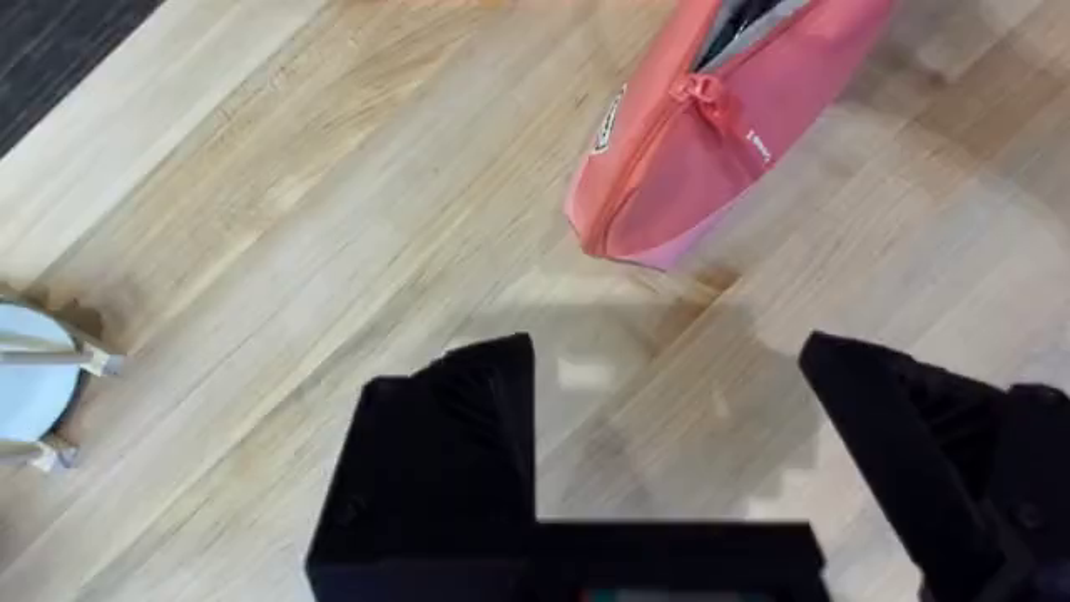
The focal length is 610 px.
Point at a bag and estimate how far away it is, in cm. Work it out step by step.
Location: (748, 66)
Opposite edges: (644, 60), (782, 155)
Size in pixels = √((782 - 644)² + (155 - 60)²) = 168 px
Actual size ≈ 8.7 cm
Depth = focal length · actual size / size in pixels = 610 · 8.7 / 168 = 31.6 cm
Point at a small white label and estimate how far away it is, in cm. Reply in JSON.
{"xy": [604, 144], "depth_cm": 31.5}
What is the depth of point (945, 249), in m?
0.347
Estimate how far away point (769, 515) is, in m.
0.345
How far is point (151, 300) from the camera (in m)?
0.404
